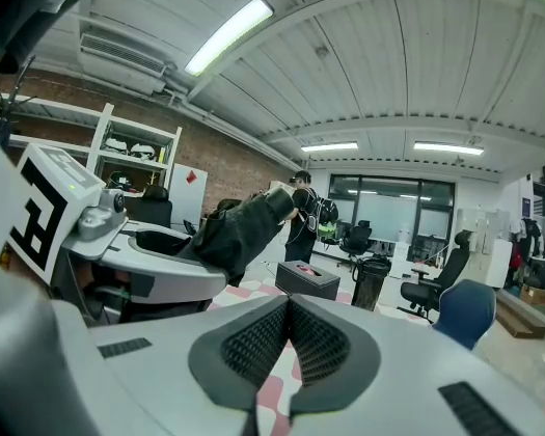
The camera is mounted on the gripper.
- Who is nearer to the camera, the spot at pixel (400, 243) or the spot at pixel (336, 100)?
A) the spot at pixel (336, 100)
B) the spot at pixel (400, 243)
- A
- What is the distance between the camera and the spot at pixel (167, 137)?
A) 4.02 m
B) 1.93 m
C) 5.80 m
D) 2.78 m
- B
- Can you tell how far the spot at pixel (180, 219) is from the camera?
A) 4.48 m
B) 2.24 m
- B
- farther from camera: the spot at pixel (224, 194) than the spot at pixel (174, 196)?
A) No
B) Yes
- B
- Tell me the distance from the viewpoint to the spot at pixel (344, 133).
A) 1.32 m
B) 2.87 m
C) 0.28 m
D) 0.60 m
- B
